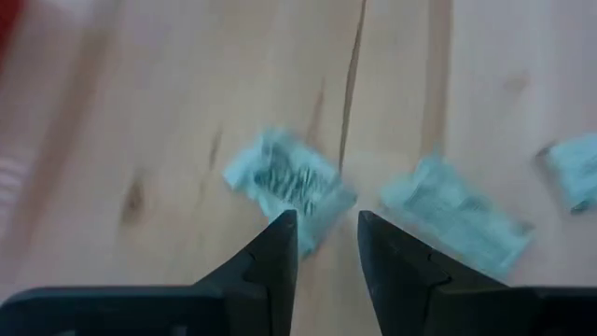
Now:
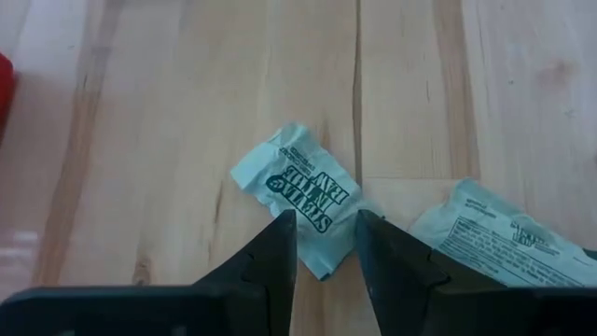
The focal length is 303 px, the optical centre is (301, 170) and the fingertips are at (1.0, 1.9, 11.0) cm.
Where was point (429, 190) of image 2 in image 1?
[401, 162]
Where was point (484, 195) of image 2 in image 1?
[444, 172]
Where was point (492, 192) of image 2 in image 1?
[452, 170]
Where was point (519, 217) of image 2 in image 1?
[469, 190]
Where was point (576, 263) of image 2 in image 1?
[506, 229]
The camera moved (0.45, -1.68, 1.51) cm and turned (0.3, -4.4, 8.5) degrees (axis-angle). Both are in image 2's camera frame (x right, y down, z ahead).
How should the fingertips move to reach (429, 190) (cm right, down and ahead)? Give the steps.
Match in image 1: (401, 162)
Lens distortion: small
With the camera's turn undone = (401, 162) rotated by (-0.3, 4.4, -8.5) degrees = (425, 147)
Shift in y = 147 - 190 = -43 px
Pixels from centre = 147 - 170 = -23 px
Depth = (focal length × move down - pixels from centre × move ahead) / shift = (303 × (-1.68) - (-23) × 1.51) / (-43) = (-509.04 - (-34.73)) / (-43) = -474.31 / (-43) = 11.0 cm
Right of the camera = (x - centre x) × depth / focal length = (429 - 301) × 11.0 / 303 = 4.6 cm
Down from the camera = (y - centre y) × depth / focal length = (190 - 170) × 11.0 / 303 = 0.7 cm
Offset = (right, down, depth) - fingertips = (4.6, 0.7, 11.0) - (1.0, 1.9, 11.0) = (3.6, -1.2, 0.0) cm
Between the fingers? maybe
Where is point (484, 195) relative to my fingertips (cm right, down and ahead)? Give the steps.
Match in image 1: (444, 172)
Lens distortion: small
With the camera's turn undone = (444, 172) rotated by (-0.3, 4.4, -8.5) degrees = (472, 150)
Shift in y = 150 - 195 = -45 px
Pixels from centre = 150 - 170 = -20 px
Depth = (focal length × move down - pixels from centre × move ahead) / shift = (303 × (-1.68) - (-20) × 1.51) / (-45) = (-509.04 - (-30.2)) / (-45) = -478.84 / (-45) = 10.6 cm
Right of the camera = (x - centre x) × depth / focal length = (484 - 301) × 10.6 / 303 = 6.4 cm
Down from the camera = (y - centre y) × depth / focal length = (195 - 170) × 10.6 / 303 = 0.9 cm
Offset = (right, down, depth) - fingertips = (6.4, 0.9, 10.6) - (1.0, 1.9, 11.0) = (5.4, -1.0, -0.4) cm
Between the fingers? no
